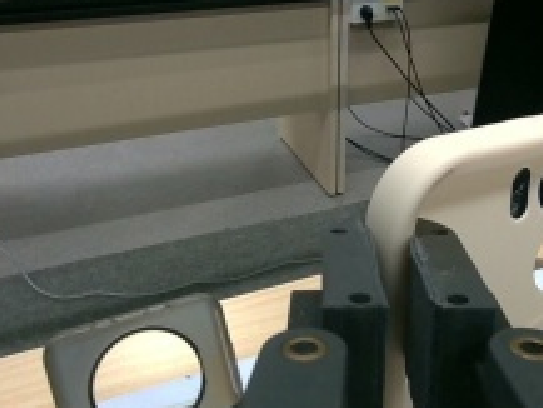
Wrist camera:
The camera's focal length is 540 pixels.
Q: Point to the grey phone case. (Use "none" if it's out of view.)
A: (138,369)
